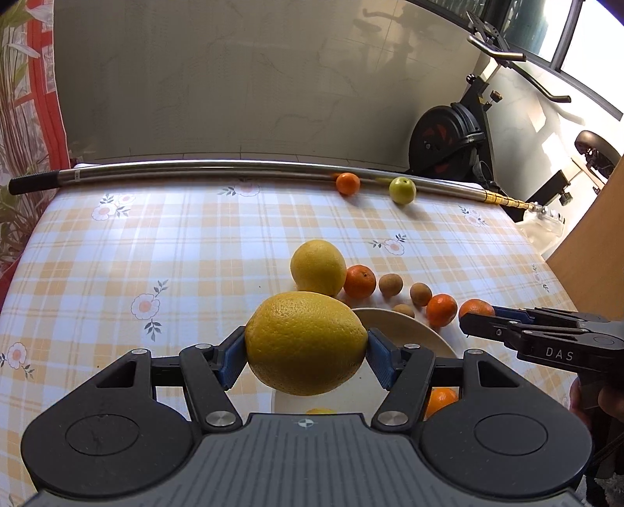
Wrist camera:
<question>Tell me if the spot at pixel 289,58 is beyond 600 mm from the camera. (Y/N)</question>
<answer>Y</answer>
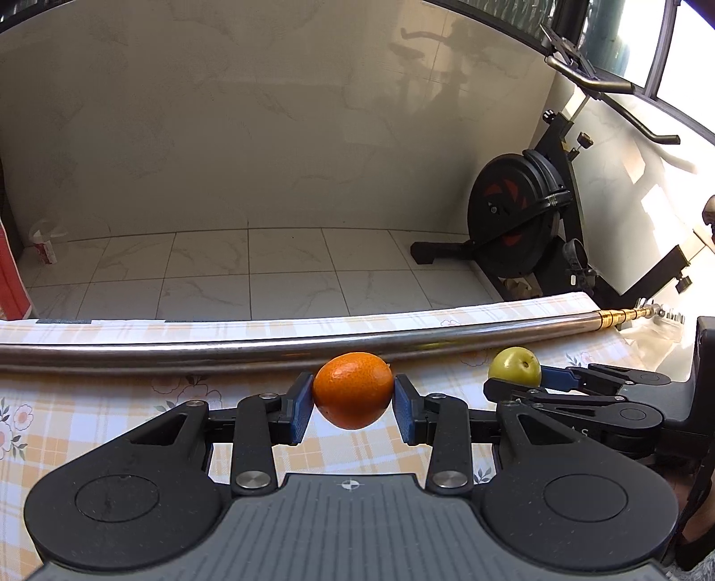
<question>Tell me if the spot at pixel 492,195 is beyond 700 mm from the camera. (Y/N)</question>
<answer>Y</answer>
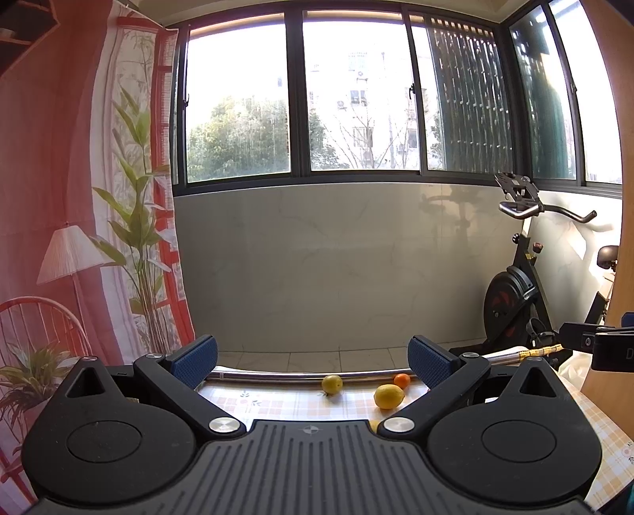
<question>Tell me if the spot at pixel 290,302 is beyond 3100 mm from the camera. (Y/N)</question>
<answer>N</answer>
